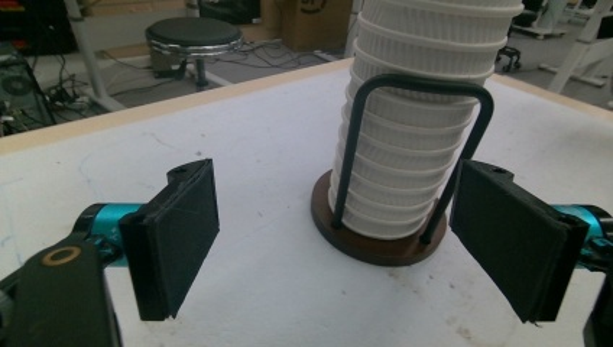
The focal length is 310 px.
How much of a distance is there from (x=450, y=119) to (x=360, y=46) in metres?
0.06

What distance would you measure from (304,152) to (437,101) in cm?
17.4

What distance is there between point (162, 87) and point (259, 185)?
188.1 cm

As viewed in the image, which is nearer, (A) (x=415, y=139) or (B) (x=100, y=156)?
(A) (x=415, y=139)

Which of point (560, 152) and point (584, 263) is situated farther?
point (560, 152)

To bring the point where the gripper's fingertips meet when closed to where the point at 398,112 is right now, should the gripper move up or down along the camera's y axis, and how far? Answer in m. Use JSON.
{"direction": "up", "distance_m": 0.040}

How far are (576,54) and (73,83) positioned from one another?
3.10 meters

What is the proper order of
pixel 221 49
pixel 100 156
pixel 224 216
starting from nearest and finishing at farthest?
pixel 224 216, pixel 100 156, pixel 221 49

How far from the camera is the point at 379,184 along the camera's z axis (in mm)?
196

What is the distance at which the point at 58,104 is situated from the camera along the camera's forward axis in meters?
1.56

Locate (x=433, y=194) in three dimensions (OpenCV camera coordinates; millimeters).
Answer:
(83, 14, 207)

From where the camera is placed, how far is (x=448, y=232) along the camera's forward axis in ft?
0.82

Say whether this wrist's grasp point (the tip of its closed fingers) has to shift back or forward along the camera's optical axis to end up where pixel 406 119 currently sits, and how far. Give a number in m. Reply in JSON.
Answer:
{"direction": "forward", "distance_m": 0.055}

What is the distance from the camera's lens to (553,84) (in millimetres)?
2202

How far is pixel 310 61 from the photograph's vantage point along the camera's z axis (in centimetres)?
242.5

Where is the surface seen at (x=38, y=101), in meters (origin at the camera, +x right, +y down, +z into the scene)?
(-1.102, -0.294, 1.277)

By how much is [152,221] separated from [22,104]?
5.399 ft

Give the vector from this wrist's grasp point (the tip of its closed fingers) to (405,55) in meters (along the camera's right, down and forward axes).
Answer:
(0.038, -0.064, 0.036)

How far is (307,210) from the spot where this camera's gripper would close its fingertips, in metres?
0.14

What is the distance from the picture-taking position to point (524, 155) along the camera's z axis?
1.173ft

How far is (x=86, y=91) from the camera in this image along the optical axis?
1649 millimetres

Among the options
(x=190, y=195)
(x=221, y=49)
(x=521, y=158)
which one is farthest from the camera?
(x=221, y=49)

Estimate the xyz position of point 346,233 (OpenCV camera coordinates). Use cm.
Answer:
(2.8, 4.3, 22.5)

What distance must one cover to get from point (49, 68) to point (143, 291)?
8.052 feet

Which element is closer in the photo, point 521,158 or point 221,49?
point 521,158

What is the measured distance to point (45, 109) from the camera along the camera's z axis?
1.32 meters

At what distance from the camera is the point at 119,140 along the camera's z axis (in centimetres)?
31.0
